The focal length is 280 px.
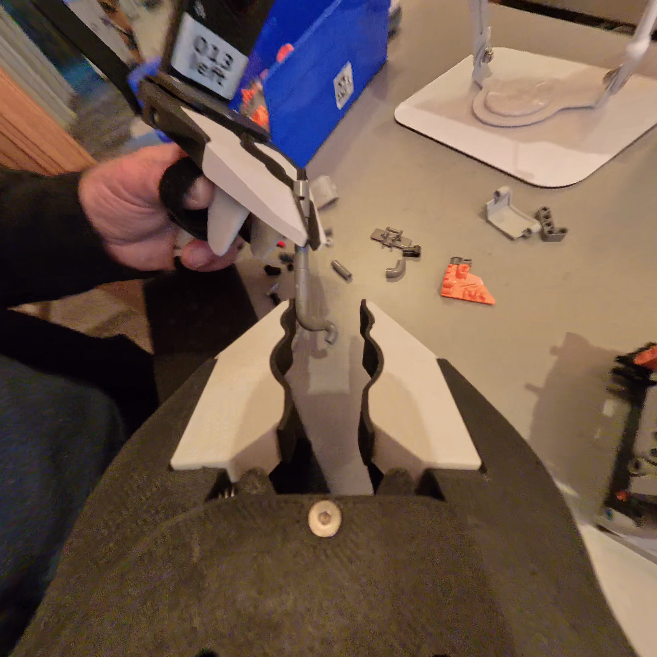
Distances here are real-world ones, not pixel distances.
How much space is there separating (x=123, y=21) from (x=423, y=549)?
323.9 centimetres

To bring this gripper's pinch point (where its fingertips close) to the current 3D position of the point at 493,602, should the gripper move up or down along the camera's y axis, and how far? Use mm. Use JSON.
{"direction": "down", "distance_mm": 55}

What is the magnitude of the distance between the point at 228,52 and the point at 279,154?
0.221ft

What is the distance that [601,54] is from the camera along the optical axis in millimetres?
300

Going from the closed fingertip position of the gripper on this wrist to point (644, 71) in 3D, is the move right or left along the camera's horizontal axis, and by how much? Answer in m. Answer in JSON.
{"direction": "right", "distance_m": 0.314}

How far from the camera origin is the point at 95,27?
3134mm

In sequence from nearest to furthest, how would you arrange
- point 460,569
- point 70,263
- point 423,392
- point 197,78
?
1. point 460,569
2. point 423,392
3. point 197,78
4. point 70,263

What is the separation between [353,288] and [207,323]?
0.443ft

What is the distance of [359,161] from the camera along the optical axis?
0.32 m

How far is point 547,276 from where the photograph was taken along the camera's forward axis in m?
0.21

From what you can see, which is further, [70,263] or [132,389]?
[132,389]

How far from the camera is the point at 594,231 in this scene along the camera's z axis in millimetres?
214

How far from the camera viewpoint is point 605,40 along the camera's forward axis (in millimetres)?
308

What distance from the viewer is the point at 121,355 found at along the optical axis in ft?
0.89

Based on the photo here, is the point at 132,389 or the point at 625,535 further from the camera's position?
the point at 132,389

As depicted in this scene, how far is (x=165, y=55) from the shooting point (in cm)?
17.3

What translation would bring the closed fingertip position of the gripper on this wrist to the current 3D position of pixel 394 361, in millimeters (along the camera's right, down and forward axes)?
(21, 26, -60)

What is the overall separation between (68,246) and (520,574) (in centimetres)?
29.9

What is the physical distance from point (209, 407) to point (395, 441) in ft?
0.16

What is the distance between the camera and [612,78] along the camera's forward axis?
0.803ft

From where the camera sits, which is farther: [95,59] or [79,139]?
[79,139]

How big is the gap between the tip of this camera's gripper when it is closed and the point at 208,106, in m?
0.13

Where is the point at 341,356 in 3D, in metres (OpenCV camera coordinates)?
(0.011, 0.023, 0.223)

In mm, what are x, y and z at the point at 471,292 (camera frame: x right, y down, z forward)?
(110, -28, 212)

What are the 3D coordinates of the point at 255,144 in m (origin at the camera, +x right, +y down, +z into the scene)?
(-0.046, -0.116, 0.173)

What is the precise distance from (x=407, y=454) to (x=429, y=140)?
35.5 centimetres

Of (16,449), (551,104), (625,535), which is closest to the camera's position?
(625,535)
